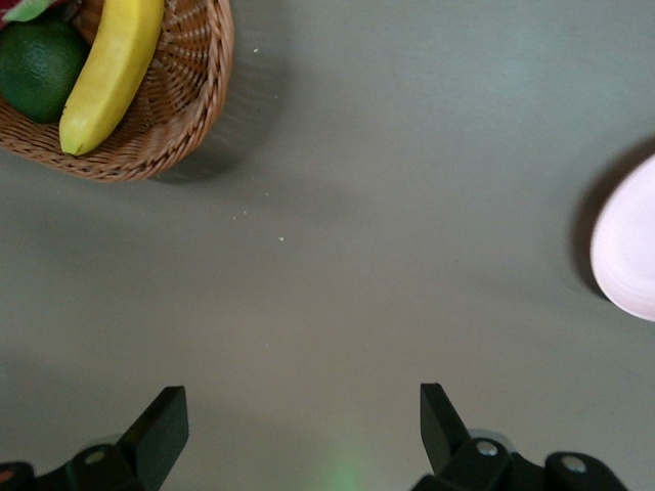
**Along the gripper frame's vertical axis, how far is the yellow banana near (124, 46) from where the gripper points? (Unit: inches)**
up: 7.9

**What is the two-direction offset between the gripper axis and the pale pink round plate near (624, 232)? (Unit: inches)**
right: 11.8 and up: 1.9

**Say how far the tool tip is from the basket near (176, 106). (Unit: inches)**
11.8

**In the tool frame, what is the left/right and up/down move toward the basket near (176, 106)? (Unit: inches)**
left: 5.0 and up: 6.4

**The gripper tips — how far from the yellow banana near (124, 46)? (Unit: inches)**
12.0

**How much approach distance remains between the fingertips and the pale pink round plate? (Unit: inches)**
8.8

